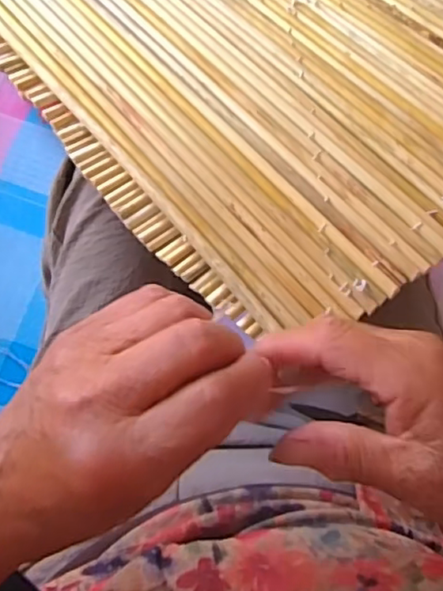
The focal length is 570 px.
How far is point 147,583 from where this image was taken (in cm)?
30.3

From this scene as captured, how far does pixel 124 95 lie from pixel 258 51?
115 mm

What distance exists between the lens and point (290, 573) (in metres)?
0.299

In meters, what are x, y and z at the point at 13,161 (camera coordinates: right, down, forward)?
(-0.299, -0.198, 0.832)

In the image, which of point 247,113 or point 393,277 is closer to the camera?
point 393,277

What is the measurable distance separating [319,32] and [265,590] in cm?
38.4

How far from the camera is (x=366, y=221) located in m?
0.385

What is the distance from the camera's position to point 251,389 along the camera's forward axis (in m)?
0.219

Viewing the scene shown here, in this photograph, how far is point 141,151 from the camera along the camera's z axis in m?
0.398

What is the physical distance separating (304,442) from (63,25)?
0.370 metres

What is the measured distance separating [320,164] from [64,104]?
19.1 centimetres

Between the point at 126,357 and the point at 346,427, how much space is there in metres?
0.089

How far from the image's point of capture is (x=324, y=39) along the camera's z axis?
17.24 inches

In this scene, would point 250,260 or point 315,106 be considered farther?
point 315,106

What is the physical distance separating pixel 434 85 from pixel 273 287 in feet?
0.705

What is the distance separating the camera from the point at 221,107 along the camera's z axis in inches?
16.26

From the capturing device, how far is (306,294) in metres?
0.372

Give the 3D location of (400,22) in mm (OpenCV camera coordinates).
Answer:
(154, -233, 443)

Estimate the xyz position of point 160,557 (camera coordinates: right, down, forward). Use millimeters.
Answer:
(-28, 126, 326)

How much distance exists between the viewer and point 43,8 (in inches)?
17.15
